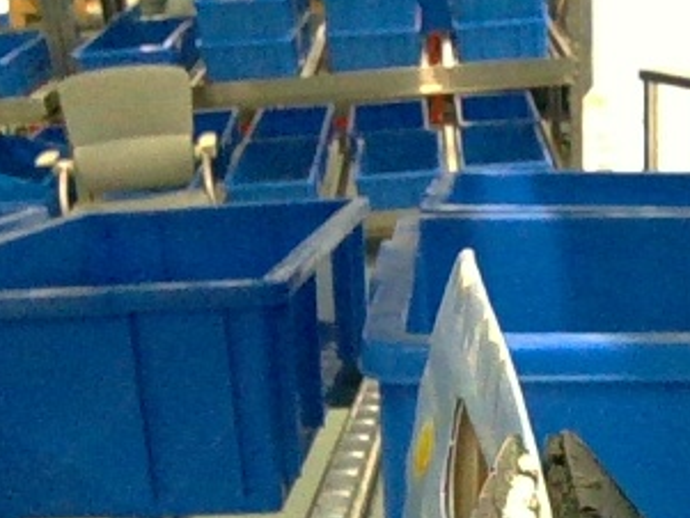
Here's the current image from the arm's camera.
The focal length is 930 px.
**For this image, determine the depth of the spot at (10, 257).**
91.3 cm

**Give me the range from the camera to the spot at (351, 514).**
67.4 cm

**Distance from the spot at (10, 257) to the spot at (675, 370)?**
72.7 cm

